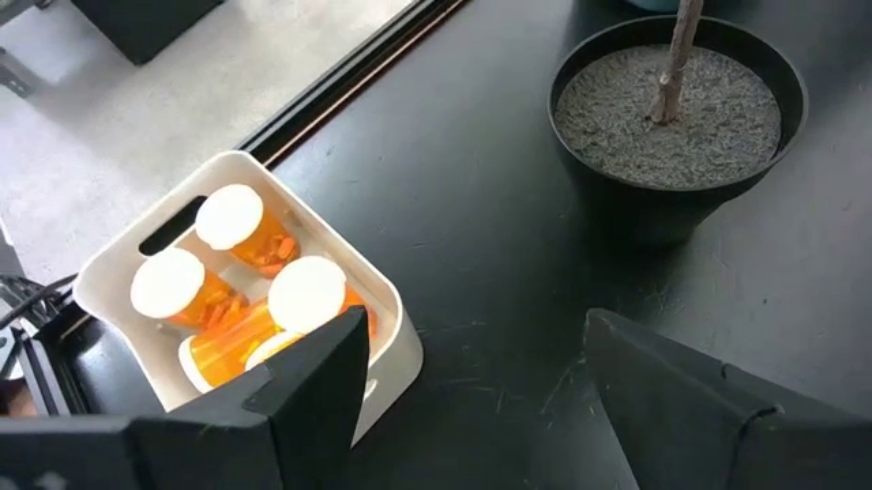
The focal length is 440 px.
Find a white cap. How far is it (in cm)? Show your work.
Position in the image: (232, 210)
Endpoints: (204, 241), (254, 191)
Span in the image = √((254 - 204)² + (241 - 191)²) = 71 px
Real span ≈ 4.6 cm
Depth = focal length × real span / span in the image = 440 × 4.6 / 71 = 28.5 cm
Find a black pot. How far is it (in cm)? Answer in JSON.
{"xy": [641, 215], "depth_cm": 24.0}
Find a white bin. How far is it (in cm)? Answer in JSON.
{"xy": [104, 279], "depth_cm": 29.6}
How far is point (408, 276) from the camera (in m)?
0.321
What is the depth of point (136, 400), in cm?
32.4
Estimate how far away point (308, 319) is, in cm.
24.9
